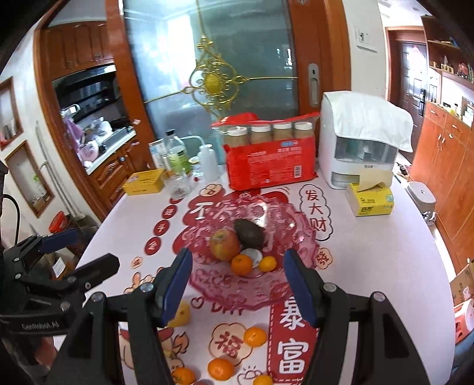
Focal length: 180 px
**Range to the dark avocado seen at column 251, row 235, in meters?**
The dark avocado seen at column 251, row 235 has a depth from the camera of 0.384m.

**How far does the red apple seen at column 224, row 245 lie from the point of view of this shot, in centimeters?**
The z-distance from the camera to the red apple seen at column 224, row 245 is 35.8cm.

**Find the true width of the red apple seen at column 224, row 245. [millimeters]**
The physical width of the red apple seen at column 224, row 245 comes out to 64mm.

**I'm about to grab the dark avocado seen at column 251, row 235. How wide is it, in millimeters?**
From the image, the width of the dark avocado seen at column 251, row 235 is estimated at 62mm.

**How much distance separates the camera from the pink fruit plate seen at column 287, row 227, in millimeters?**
Measured from the camera, the pink fruit plate seen at column 287, row 227 is 403mm away.

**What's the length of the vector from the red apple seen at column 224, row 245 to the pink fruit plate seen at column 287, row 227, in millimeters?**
The direct distance between the red apple seen at column 224, row 245 and the pink fruit plate seen at column 287, row 227 works out to 150mm.

